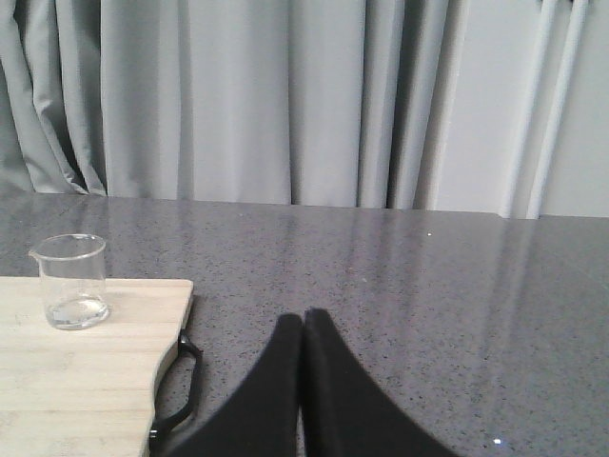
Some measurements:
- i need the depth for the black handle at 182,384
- 33.4 cm
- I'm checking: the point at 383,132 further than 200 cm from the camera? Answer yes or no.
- no
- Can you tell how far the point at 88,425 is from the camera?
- 26.9 cm
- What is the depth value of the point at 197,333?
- 39.6 cm
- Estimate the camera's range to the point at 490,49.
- 71.6 cm
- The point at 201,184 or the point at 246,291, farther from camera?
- the point at 201,184
